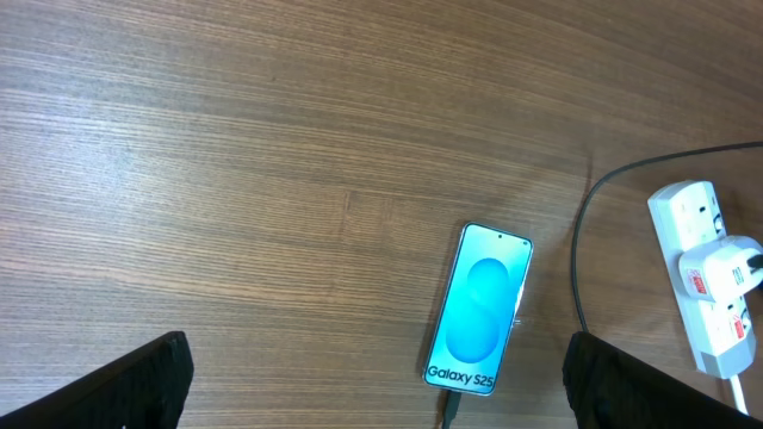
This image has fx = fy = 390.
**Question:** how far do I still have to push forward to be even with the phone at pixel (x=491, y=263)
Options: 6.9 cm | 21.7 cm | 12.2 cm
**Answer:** 21.7 cm

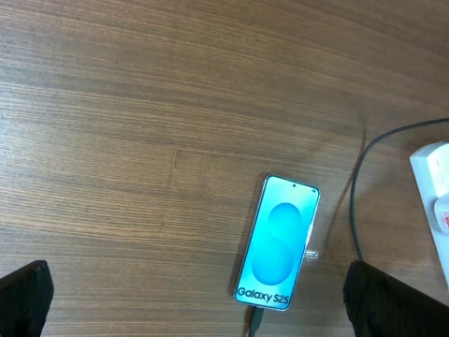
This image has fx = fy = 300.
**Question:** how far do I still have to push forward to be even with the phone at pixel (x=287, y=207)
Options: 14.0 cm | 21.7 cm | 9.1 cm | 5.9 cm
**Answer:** 21.7 cm

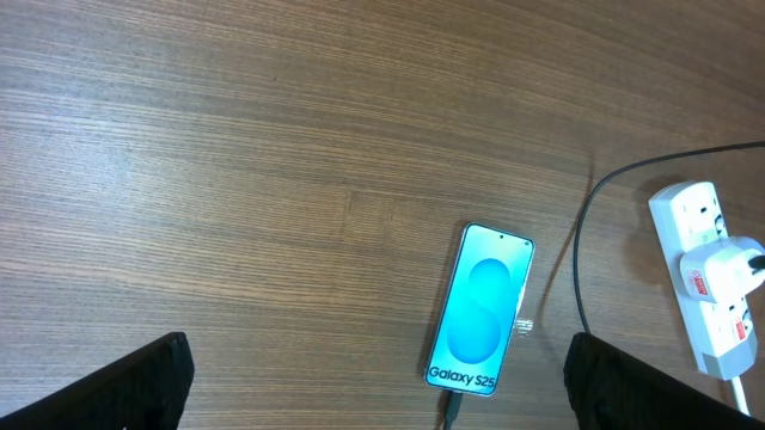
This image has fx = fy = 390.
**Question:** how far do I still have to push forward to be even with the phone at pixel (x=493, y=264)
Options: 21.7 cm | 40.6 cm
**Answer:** 21.7 cm

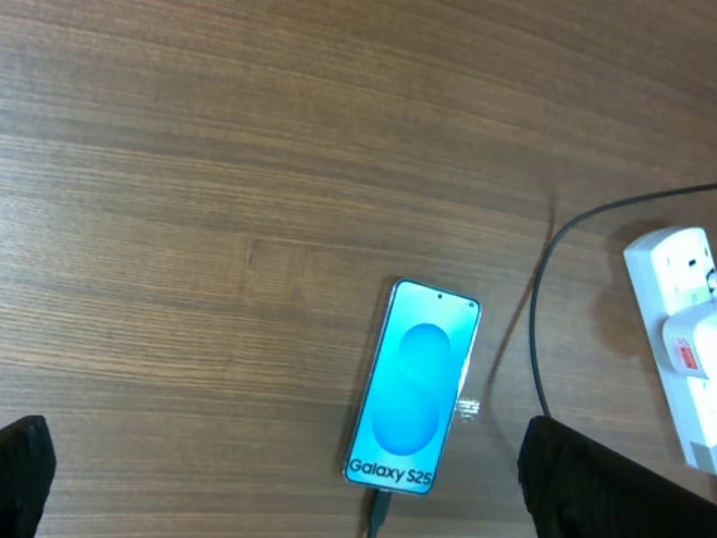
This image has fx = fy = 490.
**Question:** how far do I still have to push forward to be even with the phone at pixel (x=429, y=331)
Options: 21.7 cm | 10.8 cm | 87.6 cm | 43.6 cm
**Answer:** 21.7 cm

